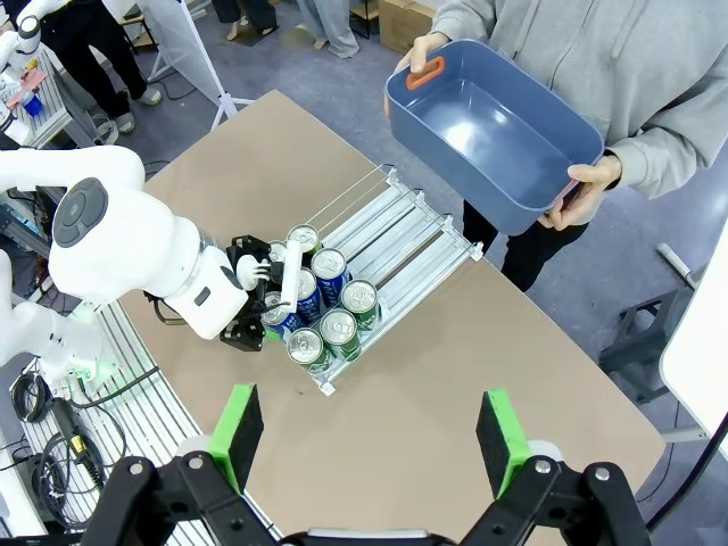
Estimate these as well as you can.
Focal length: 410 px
the spot at column 39, row 265 further than 1.3 m from cam
Answer yes or no.
Yes.
Is the spot at column 560, row 200 set back farther from the camera than the spot at column 354, row 214? Answer yes or no.
No.
How far is the spot at column 666, row 411 from where the picture was taken, in meters? Roughly is fine.
Roughly 1.4 m.
I want to know how far the spot at column 393, row 31 is from the camera. In meters, please. Roughly is fine.
Roughly 2.0 m.
Report the depth value at the spot at column 106, row 39. In meters, please. Roughly is fine.
Roughly 1.6 m.
Need depth of the spot at column 116, row 118 from the camera. In meters, please. Roughly is fine.
Roughly 2.1 m.
